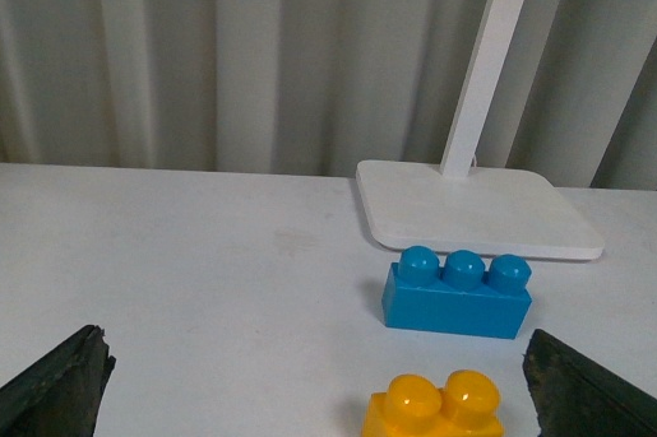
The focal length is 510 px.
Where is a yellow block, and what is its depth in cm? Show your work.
Pixel: (433, 427)
Edges: (361, 433), (497, 418)
Span in the image = sqrt((497 - 361)^2 + (433 - 418)^2) = 137 px
Actual span ≈ 7.2 cm
Depth = focal length * actual span / span in the image = 510 * 7.2 / 137 = 26.8 cm
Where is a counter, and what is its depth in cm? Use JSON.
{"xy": [176, 296], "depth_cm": 40.0}
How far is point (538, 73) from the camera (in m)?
0.60
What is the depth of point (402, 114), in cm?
60.7
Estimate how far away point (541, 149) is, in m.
0.63
